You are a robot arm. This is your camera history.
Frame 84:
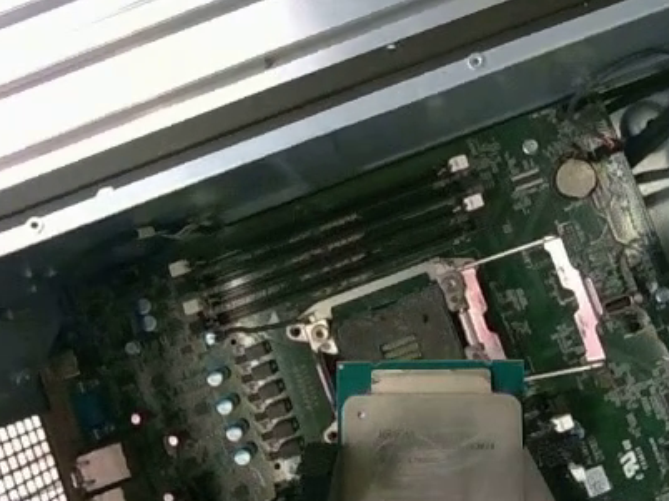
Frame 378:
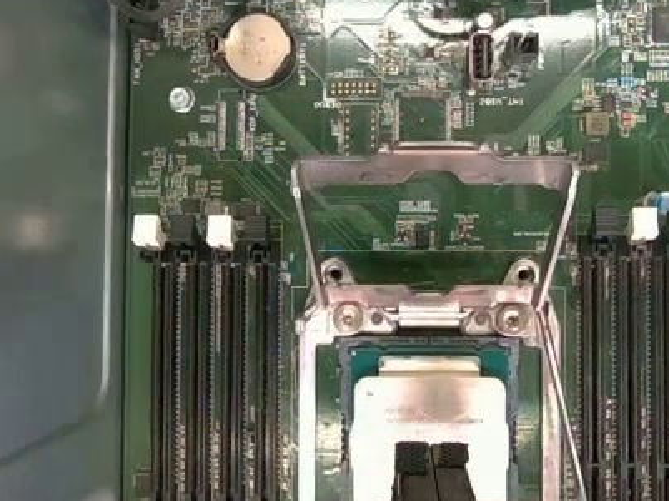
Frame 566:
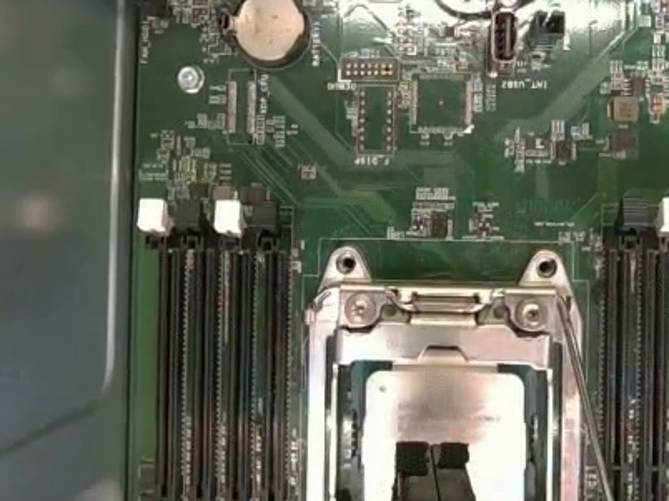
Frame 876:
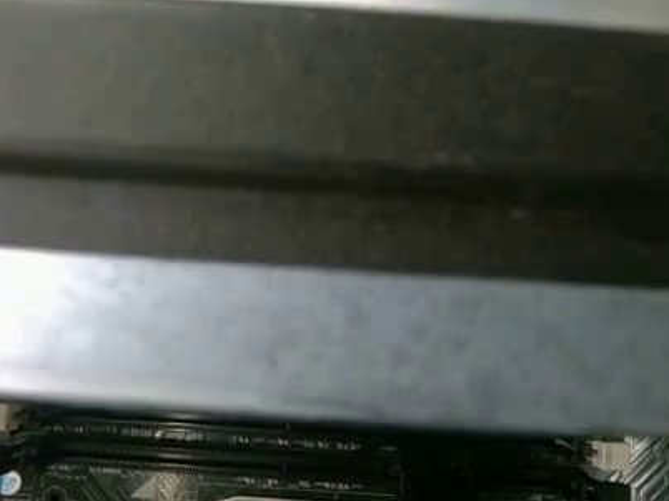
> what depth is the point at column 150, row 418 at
17.7 centimeters
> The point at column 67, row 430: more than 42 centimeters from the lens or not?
no
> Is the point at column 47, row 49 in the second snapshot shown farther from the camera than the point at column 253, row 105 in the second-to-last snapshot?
no
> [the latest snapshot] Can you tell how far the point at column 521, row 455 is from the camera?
17.0 centimeters
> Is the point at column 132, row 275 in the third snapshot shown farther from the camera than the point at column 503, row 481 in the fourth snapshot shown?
yes
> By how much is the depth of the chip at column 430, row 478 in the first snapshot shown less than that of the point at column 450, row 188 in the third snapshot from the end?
3.5 centimeters
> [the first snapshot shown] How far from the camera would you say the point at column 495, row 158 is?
33.3 centimeters
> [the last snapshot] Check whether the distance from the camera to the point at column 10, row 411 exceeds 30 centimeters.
no
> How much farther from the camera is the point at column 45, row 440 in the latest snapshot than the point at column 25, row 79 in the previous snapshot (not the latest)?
2.7 centimeters
